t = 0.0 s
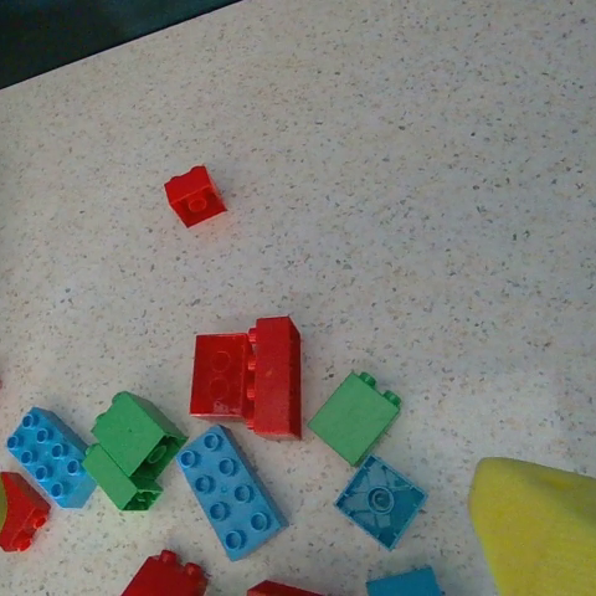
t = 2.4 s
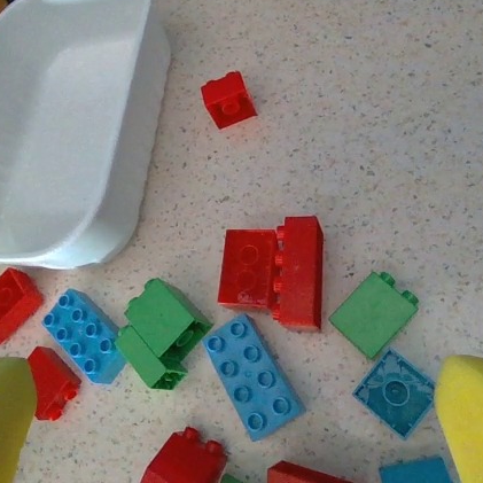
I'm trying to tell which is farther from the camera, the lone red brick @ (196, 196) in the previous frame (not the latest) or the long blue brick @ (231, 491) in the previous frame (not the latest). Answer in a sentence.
That's the lone red brick.

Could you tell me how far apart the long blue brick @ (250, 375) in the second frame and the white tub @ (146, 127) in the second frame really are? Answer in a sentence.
They're about 7.7 inches apart.

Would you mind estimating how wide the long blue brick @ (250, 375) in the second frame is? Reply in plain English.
The long blue brick @ (250, 375) in the second frame: about 1.3 inches.

